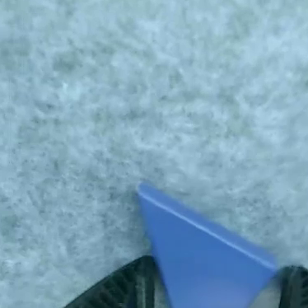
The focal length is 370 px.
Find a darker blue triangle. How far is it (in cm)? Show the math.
Pixel: (204, 268)
Endpoints: (162, 278), (260, 247)
Apparent span = √((260 − 162)² + (278 − 247)²) = 103 px
Real span ≈ 3.0 cm
Distance = focal length × real span ÷ apparent span = 370 × 3.0 ÷ 103 = 10.8 cm
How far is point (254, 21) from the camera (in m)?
0.093
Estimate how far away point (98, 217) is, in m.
0.112
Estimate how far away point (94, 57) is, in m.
0.097
